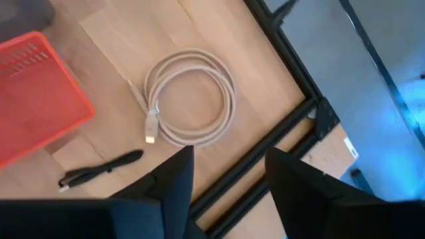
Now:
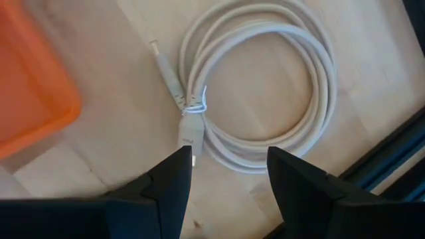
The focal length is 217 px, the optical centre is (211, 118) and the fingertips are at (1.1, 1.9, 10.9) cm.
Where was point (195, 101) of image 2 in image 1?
[152, 108]
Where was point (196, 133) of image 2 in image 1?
[154, 125]
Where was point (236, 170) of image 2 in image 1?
[180, 146]
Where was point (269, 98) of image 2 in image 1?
[198, 104]
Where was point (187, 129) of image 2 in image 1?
[149, 123]
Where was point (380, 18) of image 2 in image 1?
[261, 58]
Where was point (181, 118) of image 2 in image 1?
[146, 117]
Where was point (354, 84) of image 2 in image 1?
[251, 94]
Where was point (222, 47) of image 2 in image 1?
[167, 78]
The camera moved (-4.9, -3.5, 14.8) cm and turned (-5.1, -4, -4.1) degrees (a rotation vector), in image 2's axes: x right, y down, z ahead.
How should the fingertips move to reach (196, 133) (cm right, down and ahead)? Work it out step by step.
Same point in image 1: (154, 125)
Lens distortion: small
Corrected for the turn = (154, 125) rotated by (5.1, 4, 4.1) degrees = (170, 102)
Disparity in y = 102 − 133 = -31 px
Pixels from centre = 102 − 118 = -16 px
Depth = (focal length × move down − pixels from centre × move ahead) ÷ disparity = (217 × (-3.5) − (-16) × 14.8) ÷ (-31) = (-759.5 − (-236.8)) ÷ (-31) = -522.7 ÷ (-31) = 16.9 cm
Right of the camera = (x − centre x) × depth ÷ focal length = (196 − 211) × 16.9 ÷ 217 = -1.2 cm
Down from the camera = (y − centre y) × depth ÷ focal length = (133 − 118) × 16.9 ÷ 217 = 1.2 cm
From the fingertips = (right, down, depth) − fingertips = (-1.2, 1.2, 16.9) − (1.1, 1.9, 10.9) = (-2.3, -0.7, 6.0) cm
Would the fingertips close on that exact spot? no
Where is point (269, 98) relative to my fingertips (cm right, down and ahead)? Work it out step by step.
Same point in image 1: (198, 104)
Lens distortion: small
Corrected for the turn = (198, 104) rotated by (5.1, 4, 4.1) degrees = (215, 84)
Disparity in x = 215 − 269 = -54 px
Pixels from centre = 215 − 211 = 4 px
Depth = (focal length × move right − pixels from centre × move ahead) ÷ disparity = (217 × (-4.9) − 4 × 14.8) ÷ (-54) = (-1063.3 − 59.2) ÷ (-54) = -1122.5 ÷ (-54) = 20.8 cm
Right of the camera = (x − centre x) × depth ÷ focal length = (269 − 211) × 20.8 ÷ 217 = 5.6 cm
Down from the camera = (y − centre y) × depth ÷ focal length = (98 − 118) × 20.8 ÷ 217 = -1.9 cm
From the fingertips = (right, down, depth) − fingertips = (5.6, -1.9, 20.8) − (1.1, 1.9, 10.9) = (4.5, -3.8, 9.9) cm
Would the fingertips close on that exact spot? no
